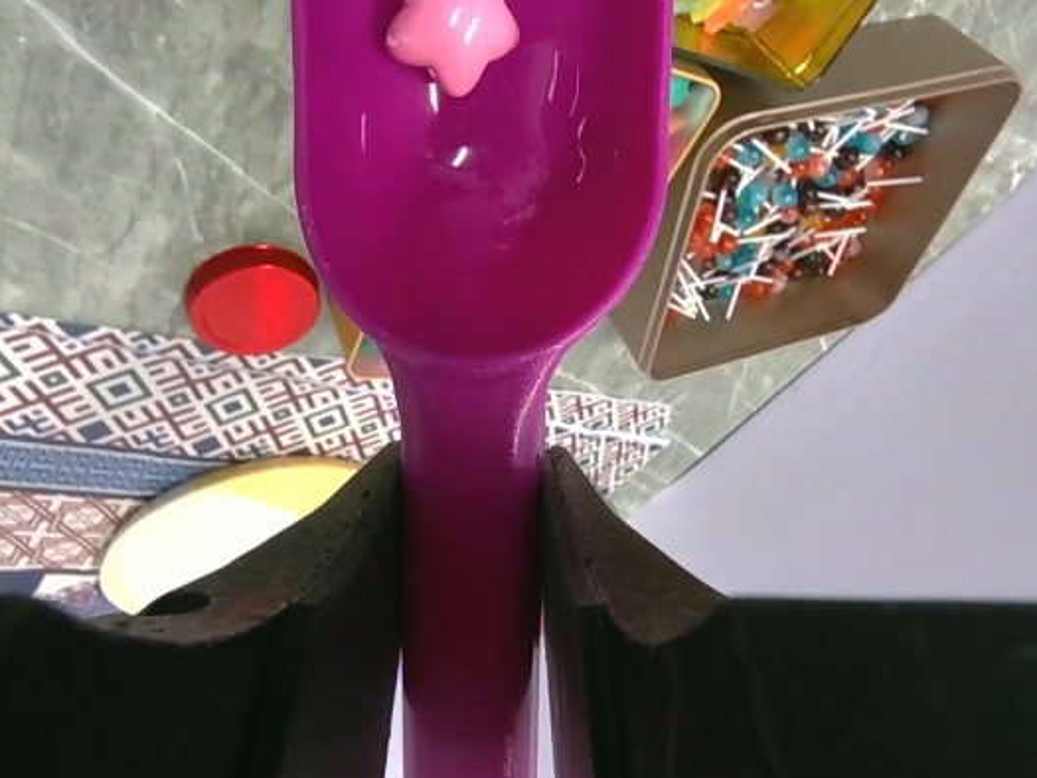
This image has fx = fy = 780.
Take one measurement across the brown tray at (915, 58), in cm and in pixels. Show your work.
Actual size ≈ 22.1 cm
Edges: (689, 372), (904, 20)
Size in the image = √((904 - 689)² + (372 - 20)²) = 412 px
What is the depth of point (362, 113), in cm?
11.8
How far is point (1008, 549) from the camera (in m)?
0.549
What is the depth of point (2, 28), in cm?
25.8
